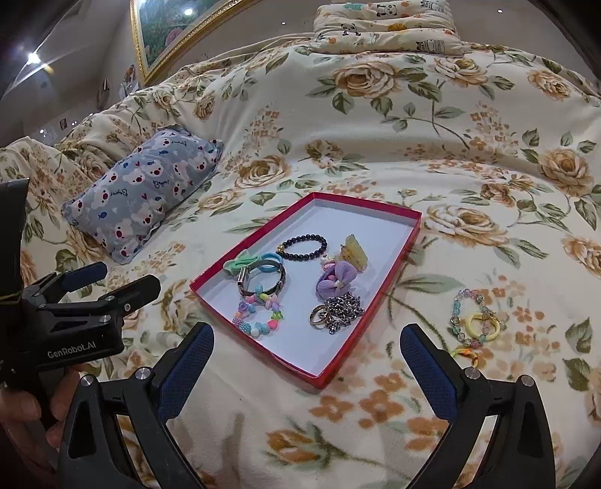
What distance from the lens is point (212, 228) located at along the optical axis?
0.49 m

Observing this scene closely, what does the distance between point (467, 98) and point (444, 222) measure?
0.37 m

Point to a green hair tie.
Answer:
(240, 262)

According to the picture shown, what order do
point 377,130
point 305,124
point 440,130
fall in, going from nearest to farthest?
point 440,130, point 377,130, point 305,124

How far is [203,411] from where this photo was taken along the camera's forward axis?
0.530ft

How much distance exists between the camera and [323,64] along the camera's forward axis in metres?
0.47

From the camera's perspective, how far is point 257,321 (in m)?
0.25

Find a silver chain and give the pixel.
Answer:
(340, 310)

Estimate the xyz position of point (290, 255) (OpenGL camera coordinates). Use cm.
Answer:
(-2.2, 0.3, -33.0)

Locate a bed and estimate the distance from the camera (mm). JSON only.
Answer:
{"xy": [376, 124], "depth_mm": 488}

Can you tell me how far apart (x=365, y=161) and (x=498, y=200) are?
340 mm

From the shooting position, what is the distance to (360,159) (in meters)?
0.55

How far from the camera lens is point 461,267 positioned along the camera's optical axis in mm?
243

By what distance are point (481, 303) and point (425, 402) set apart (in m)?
0.13

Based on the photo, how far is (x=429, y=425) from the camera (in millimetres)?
118

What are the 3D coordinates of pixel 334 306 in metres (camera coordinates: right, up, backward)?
(0.031, -0.052, -0.241)

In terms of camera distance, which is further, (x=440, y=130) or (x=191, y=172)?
(x=191, y=172)

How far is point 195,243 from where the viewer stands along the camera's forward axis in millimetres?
455

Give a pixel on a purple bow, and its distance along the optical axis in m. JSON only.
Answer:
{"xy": [336, 280], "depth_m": 0.253}

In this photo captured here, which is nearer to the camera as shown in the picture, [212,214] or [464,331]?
[464,331]

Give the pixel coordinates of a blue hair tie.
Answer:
(270, 255)

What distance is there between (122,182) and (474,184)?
2.971 ft

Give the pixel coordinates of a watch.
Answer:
(263, 280)
